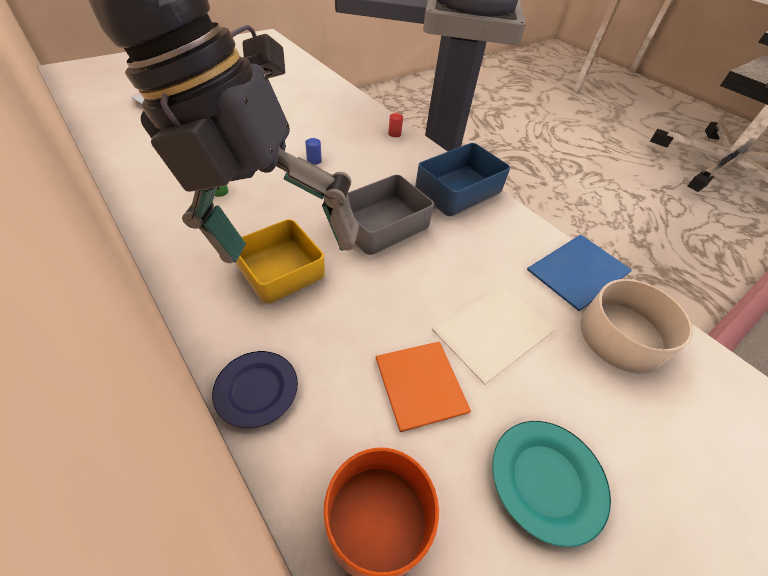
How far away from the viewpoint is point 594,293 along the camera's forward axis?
54.0cm

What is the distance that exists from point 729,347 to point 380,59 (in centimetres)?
241.4

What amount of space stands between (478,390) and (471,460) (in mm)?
77

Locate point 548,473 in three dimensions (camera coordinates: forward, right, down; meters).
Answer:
(0.385, 0.158, 0.179)

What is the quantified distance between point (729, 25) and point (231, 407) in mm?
3778

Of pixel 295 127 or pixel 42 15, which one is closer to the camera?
pixel 295 127

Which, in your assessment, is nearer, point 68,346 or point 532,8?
point 68,346

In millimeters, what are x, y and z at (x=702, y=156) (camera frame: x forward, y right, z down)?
(2388, 1904, -786)

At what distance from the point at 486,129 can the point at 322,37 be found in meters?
1.081

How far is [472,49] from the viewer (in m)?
0.785

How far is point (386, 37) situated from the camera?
251.7cm

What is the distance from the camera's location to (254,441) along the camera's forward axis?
388 mm

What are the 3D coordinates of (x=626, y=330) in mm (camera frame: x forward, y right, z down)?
(506, 307, 54)

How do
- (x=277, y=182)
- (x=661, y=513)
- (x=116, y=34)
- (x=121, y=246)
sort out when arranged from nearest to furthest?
1. (x=116, y=34)
2. (x=661, y=513)
3. (x=121, y=246)
4. (x=277, y=182)

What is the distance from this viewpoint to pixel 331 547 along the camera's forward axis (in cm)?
31.2

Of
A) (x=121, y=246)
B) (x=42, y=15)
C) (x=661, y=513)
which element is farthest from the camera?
(x=42, y=15)

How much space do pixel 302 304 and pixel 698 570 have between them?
0.462 m

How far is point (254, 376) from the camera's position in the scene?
426mm

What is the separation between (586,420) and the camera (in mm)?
428

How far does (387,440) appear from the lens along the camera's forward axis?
0.399 meters

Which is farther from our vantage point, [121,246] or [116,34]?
[121,246]

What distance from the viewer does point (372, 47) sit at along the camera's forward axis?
8.209 feet

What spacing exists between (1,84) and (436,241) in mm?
485
